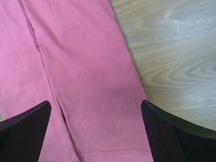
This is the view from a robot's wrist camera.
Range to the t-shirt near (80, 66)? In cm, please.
22.4 centimeters

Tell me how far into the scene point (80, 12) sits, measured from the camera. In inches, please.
8.3 inches

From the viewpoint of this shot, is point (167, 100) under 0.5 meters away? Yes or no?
Yes

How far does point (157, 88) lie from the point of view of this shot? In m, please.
0.201 meters

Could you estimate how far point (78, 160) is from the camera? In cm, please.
25.0 centimeters

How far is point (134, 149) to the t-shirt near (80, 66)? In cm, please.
14.2 centimeters

